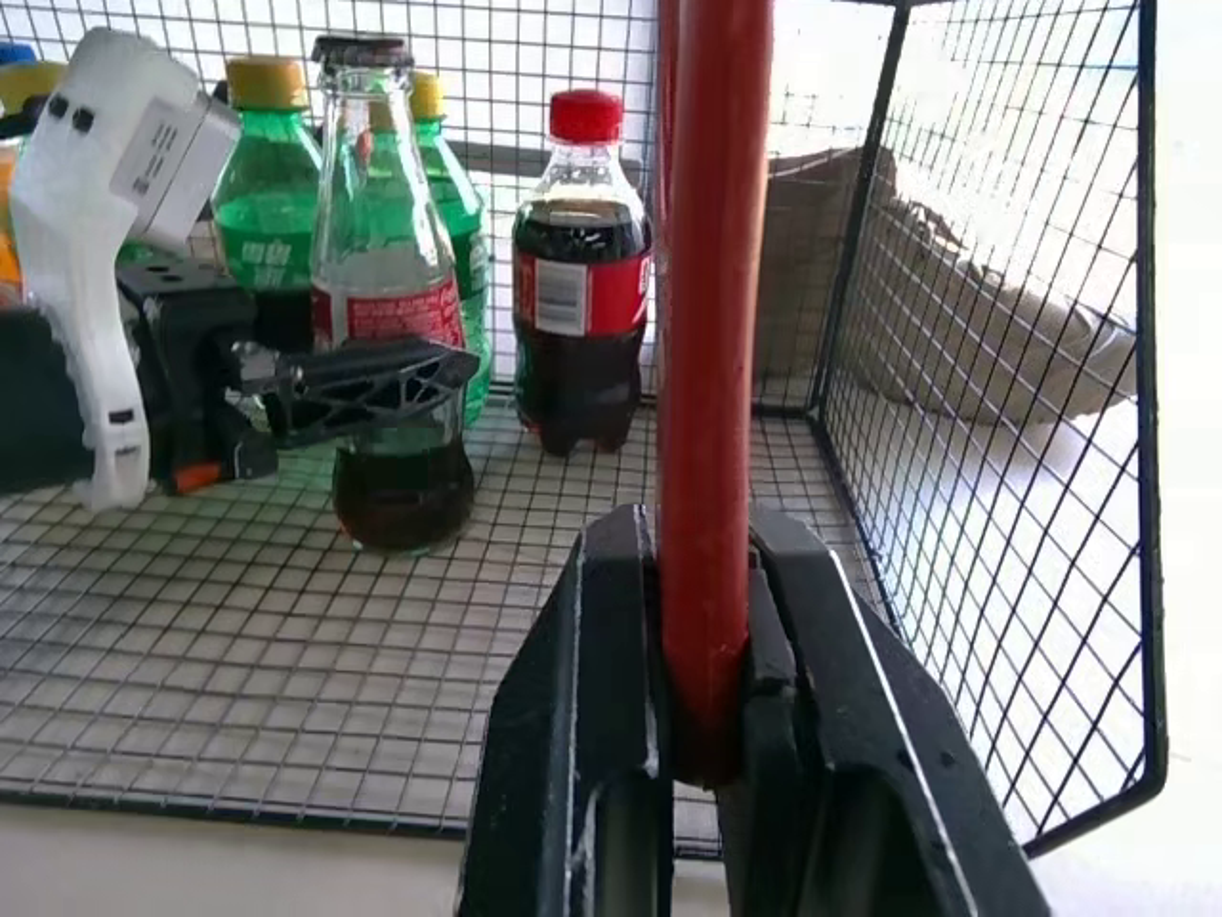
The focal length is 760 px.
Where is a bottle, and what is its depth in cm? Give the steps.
Location: (583, 237)
Opposite edges: (582, 90), (582, 438)
Apparent size = 438 - 90 = 348 px
True size: about 14.4 cm
Distance = focal length * true size / apparent size = 760 * 14.4 / 348 = 31.4 cm
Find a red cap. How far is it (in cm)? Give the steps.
Location: (587, 115)
Opposite edges: (550, 116), (621, 116)
Apparent size = 621 - 550 = 71 px
True size: about 2.8 cm
Distance = focal length * true size / apparent size = 760 * 2.8 / 71 = 30.0 cm
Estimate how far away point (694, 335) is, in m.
0.060
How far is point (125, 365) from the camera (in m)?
0.186
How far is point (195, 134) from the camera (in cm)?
18.3
